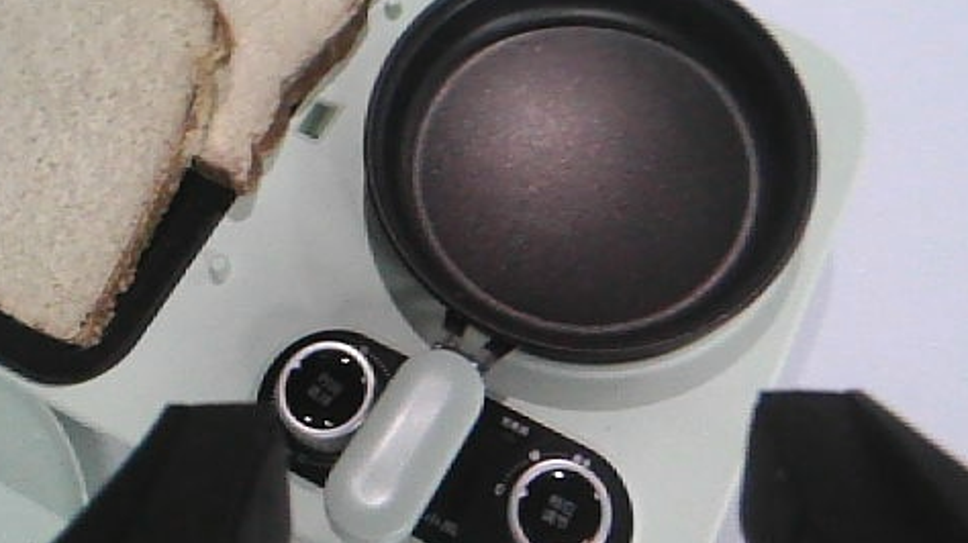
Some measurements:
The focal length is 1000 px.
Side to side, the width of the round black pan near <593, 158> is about 16 cm.
